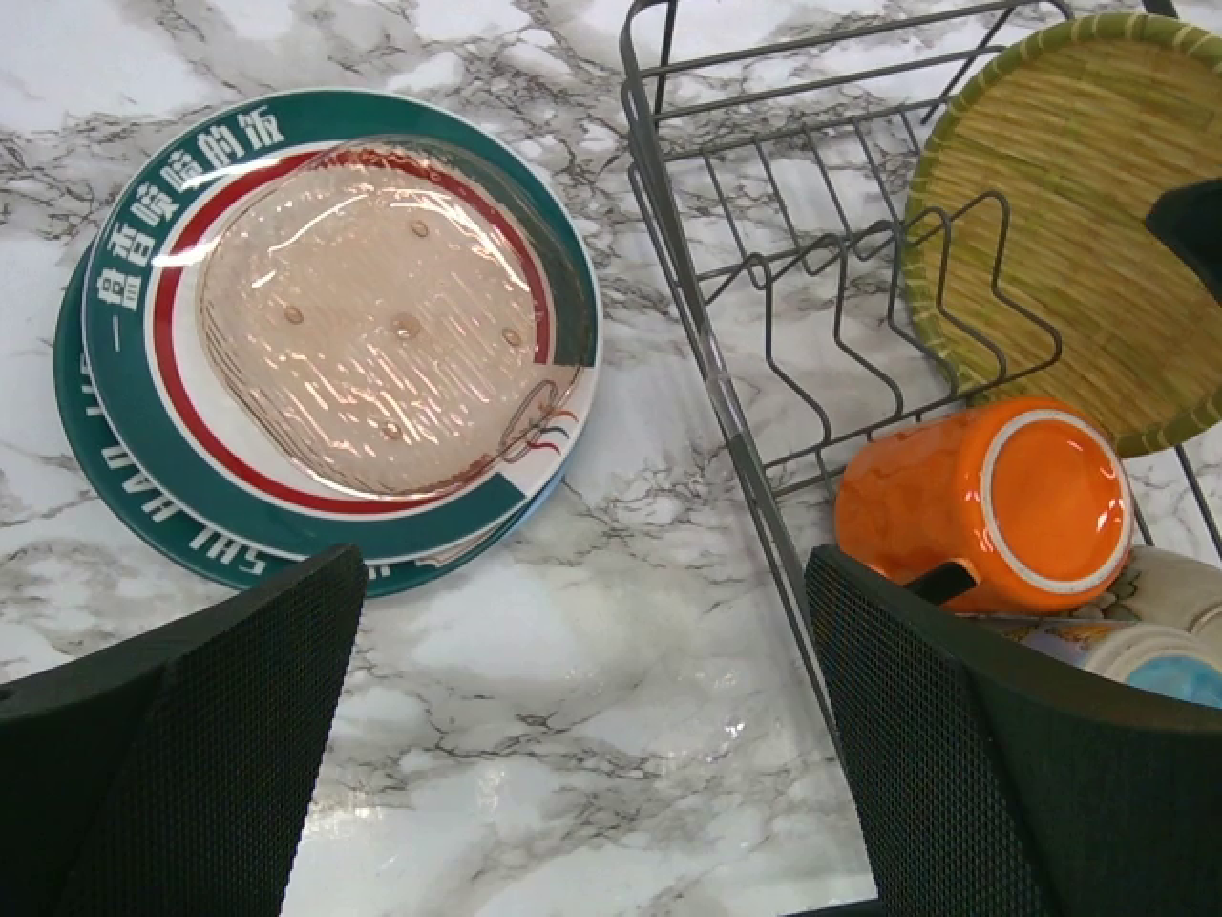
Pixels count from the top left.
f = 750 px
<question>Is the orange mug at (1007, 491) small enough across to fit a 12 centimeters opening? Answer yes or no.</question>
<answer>Yes</answer>
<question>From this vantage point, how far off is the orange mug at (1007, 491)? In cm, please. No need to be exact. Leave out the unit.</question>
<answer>27</answer>
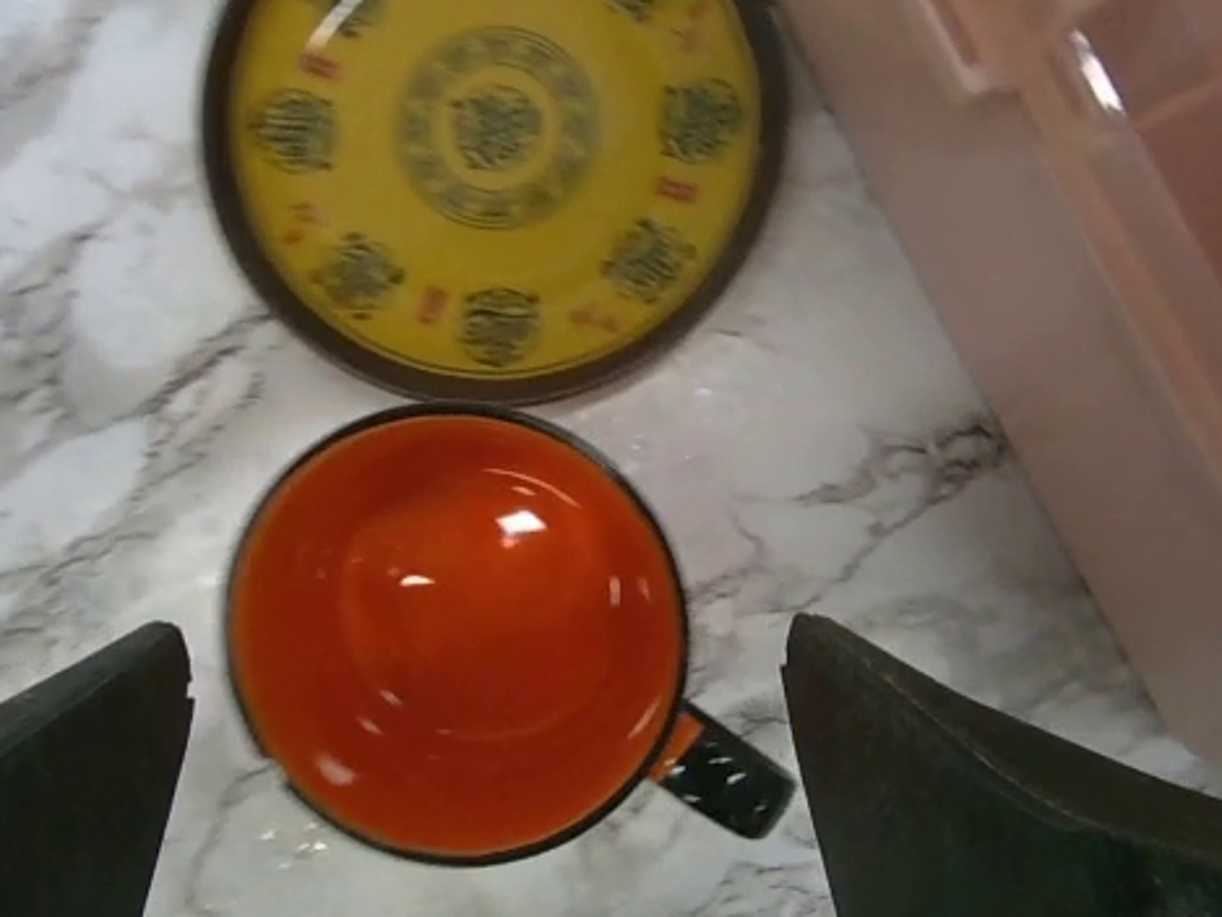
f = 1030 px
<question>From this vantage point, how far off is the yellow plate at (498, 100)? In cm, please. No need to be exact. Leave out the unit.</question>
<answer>28</answer>
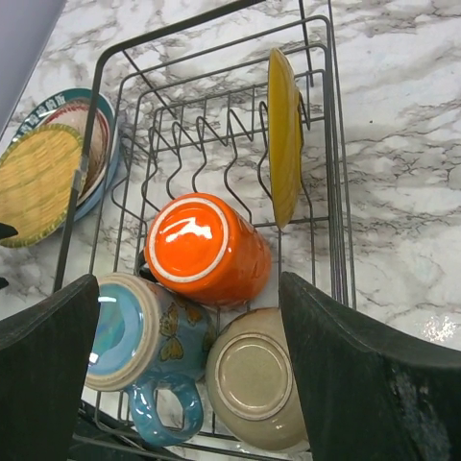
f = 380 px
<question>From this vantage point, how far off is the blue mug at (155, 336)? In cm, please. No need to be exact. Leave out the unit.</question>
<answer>25</answer>
